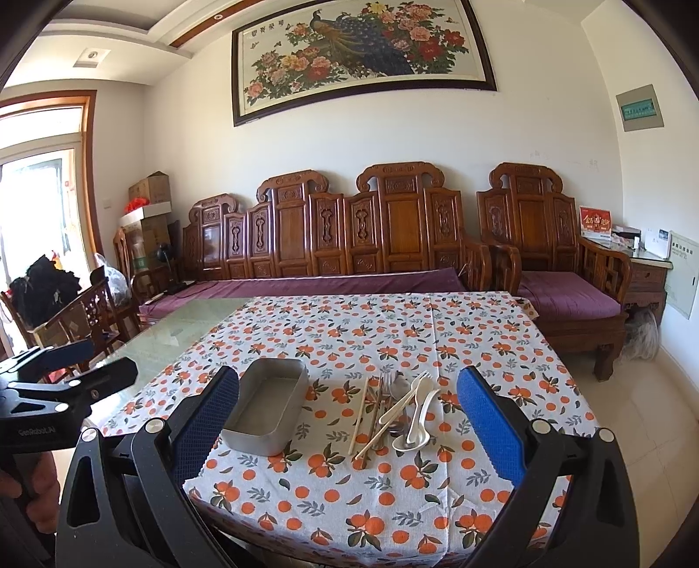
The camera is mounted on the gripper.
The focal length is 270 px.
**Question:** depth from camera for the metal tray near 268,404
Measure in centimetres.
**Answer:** Approximately 47.8 cm.

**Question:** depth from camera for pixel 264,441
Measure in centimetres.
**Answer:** Approximately 34.5 cm.

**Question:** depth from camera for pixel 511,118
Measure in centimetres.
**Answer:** Approximately 116.9 cm.

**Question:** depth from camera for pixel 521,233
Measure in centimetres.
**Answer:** Approximately 132.0 cm.

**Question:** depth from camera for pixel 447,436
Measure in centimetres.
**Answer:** Approximately 36.3 cm.

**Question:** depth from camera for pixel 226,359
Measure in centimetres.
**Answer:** Approximately 64.9 cm.

